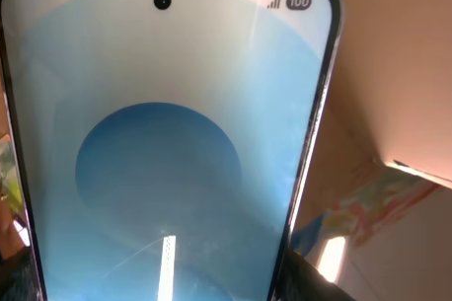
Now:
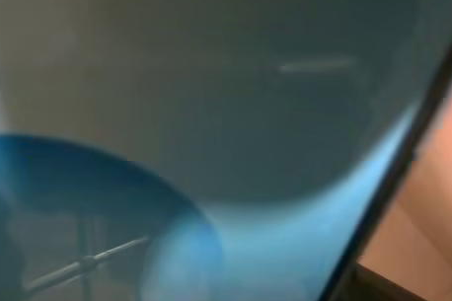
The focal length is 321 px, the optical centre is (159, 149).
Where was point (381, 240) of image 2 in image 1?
hidden
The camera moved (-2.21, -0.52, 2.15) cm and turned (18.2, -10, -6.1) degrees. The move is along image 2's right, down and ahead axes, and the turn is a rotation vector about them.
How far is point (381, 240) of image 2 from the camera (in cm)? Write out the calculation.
Same point in image 1: hidden, so can't triangulate
Depth by eye ≈ 77.8 cm
